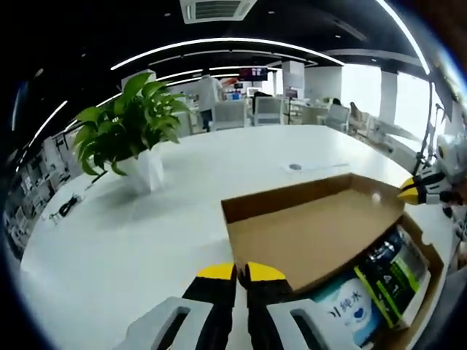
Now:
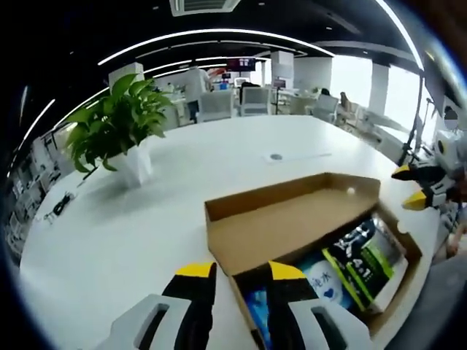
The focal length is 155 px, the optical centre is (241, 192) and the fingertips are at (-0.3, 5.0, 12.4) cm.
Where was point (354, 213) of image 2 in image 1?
[383, 226]
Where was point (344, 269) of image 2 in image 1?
[374, 287]
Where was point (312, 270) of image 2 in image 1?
[342, 289]
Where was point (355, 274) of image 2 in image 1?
[385, 290]
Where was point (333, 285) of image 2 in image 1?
[363, 304]
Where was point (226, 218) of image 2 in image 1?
[245, 219]
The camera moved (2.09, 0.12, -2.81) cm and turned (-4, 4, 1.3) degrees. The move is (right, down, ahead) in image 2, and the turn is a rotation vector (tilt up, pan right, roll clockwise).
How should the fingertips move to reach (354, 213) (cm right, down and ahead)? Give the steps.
In image 1: (383, 226)
Lens distortion: too large to triangulate
Depth: about 20.0 cm
Right of the camera: about 18.3 cm
Down from the camera: about 3.4 cm
From the fingertips = (right, down, depth) - fingertips = (18.3, 3.4, 20.0) - (-0.3, 5.0, 12.4) = (18.6, -1.6, 7.6) cm
Between the fingers? no
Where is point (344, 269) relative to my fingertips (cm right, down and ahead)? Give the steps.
In image 1: (374, 287)
Lens distortion: too large to triangulate
Depth: about 15.6 cm
Right of the camera: about 13.8 cm
Down from the camera: about 10.4 cm
From the fingertips = (right, down, depth) - fingertips = (13.8, 10.4, 15.6) - (-0.3, 5.0, 12.4) = (14.1, 5.4, 3.2) cm
Between the fingers? no
